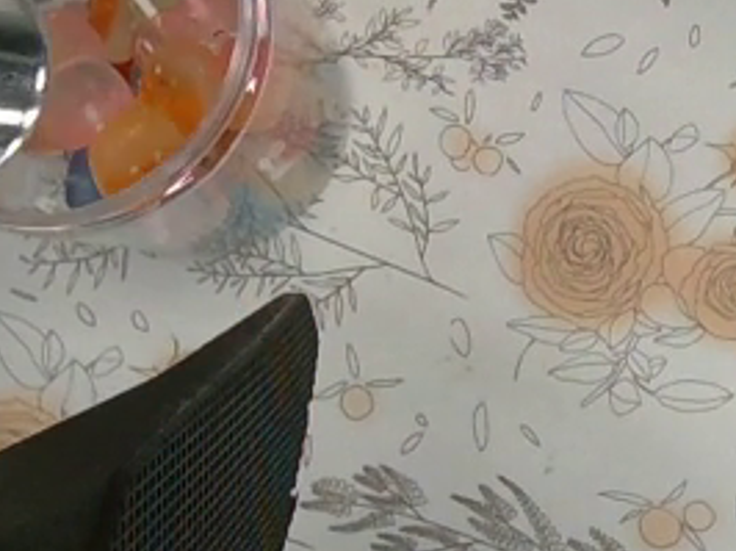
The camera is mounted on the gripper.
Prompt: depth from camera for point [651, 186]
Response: The camera is 29.4 centimeters from point [651, 186].

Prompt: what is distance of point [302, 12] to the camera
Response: It's about 27.7 centimeters away.

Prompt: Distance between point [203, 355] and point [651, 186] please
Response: ~19.8 centimeters

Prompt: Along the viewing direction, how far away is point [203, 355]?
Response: Point [203, 355] sits about 12.4 centimeters away.

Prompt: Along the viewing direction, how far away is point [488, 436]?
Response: It's roughly 30.1 centimeters from the lens.

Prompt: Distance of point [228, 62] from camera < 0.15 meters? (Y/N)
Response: N

